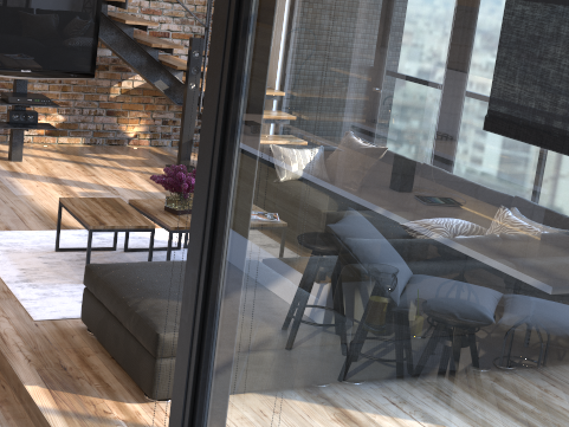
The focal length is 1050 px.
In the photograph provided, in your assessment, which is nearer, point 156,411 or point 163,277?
point 156,411

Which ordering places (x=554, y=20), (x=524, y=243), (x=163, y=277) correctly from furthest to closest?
1. (x=163, y=277)
2. (x=524, y=243)
3. (x=554, y=20)

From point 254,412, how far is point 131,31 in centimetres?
695

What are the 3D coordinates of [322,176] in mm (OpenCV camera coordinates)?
(97, -94, 2685)

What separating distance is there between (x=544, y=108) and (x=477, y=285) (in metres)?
0.46

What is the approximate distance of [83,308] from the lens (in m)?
5.32

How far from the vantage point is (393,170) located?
7.92 ft

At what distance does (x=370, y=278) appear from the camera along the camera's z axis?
2.50 meters

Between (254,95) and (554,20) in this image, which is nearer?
(554,20)

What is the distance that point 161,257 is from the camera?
6.75m

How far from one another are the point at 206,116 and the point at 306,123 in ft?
1.76

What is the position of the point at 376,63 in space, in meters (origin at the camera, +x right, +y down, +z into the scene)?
(0.22, -0.35, 2.47)

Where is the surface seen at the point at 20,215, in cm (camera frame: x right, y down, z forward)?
(-185, 2, 732)

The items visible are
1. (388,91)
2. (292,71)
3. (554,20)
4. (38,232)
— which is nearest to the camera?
(554,20)

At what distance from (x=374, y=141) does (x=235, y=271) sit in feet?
2.63

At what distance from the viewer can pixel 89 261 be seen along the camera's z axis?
19.8 feet

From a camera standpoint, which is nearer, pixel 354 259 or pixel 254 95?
pixel 354 259

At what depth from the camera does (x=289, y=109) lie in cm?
283

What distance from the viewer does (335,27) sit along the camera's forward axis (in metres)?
2.62

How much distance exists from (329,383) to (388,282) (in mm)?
377

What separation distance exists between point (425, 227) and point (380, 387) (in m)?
0.42

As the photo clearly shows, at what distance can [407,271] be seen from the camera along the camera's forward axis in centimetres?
237

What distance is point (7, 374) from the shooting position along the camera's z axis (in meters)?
4.86
